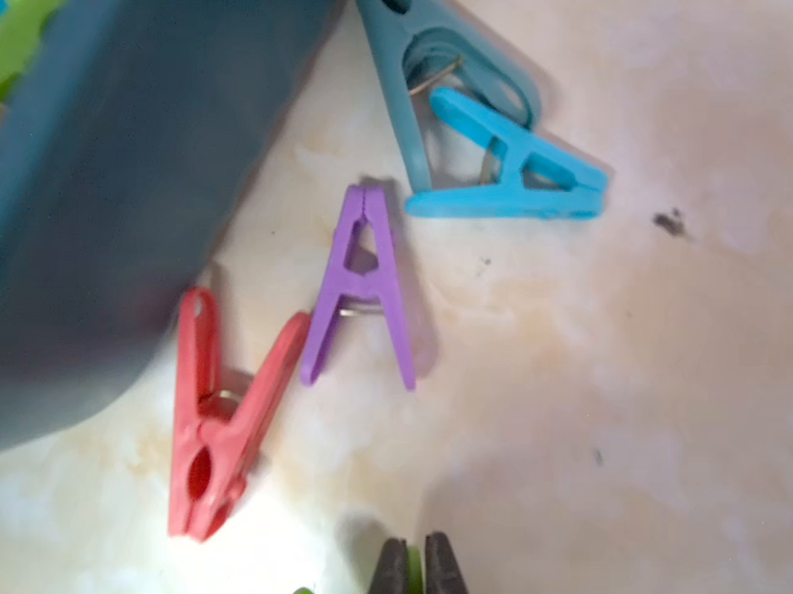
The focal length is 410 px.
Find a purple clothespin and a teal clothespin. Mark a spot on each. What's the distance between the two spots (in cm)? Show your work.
Purple clothespin: pixel (364, 205), depth ≈ 10.1 cm
Teal clothespin: pixel (426, 43), depth ≈ 10.0 cm
Gap in the image plane ≈ 3.9 cm
Depth gap = 10.1 - 10.0 = 0.1 cm
Distance = √(gap in the image plane² + depth gap²) = √(3.9² + 0.1²) = 3.9 cm
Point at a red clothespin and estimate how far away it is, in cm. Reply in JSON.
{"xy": [217, 438], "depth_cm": 9.6}
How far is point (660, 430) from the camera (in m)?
0.106
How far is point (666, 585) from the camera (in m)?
0.104
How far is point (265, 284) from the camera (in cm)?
10.8
